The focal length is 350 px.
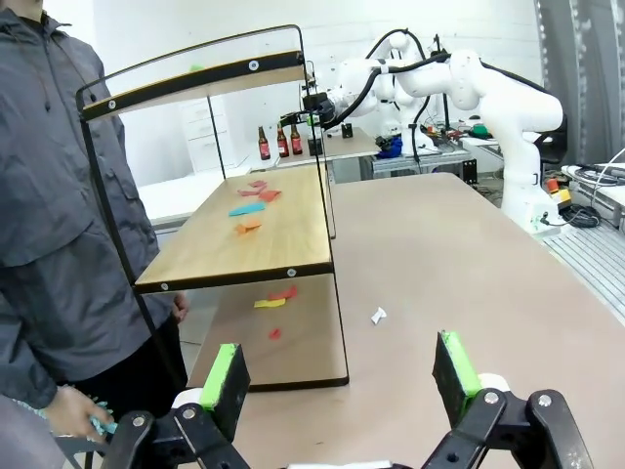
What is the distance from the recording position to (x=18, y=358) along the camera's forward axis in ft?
1.105

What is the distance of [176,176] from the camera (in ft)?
7.662

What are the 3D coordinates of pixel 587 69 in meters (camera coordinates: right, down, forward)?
(2.231, -1.393, 2.026)

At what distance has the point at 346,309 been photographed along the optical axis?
51.3 cm

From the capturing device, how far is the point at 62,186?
0.398 metres

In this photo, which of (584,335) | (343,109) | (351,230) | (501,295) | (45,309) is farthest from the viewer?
(343,109)

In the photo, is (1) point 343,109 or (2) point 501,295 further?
(1) point 343,109

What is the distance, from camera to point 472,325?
43.1cm

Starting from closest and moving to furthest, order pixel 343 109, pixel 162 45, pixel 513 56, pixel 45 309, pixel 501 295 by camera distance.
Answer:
pixel 45 309 < pixel 501 295 < pixel 343 109 < pixel 162 45 < pixel 513 56

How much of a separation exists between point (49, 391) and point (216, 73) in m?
0.477

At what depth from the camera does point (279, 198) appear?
1.645ft

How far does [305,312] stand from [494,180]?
12.065ft

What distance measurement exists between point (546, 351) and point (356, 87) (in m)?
0.878

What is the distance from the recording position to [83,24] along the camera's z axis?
60.11 inches

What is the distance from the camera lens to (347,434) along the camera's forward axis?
0.318 metres

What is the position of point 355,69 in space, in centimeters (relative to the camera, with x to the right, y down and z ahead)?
(12.4, -51.2, 97.9)

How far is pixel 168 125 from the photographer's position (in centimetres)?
226.3

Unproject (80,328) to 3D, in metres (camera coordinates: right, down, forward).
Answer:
(-0.346, 0.131, 0.433)

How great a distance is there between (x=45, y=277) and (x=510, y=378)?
1.975ft

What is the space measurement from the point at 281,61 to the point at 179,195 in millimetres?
1233

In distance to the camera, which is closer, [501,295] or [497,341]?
[497,341]

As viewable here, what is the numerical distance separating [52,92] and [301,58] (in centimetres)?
41.7

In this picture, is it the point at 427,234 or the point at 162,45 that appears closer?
the point at 427,234
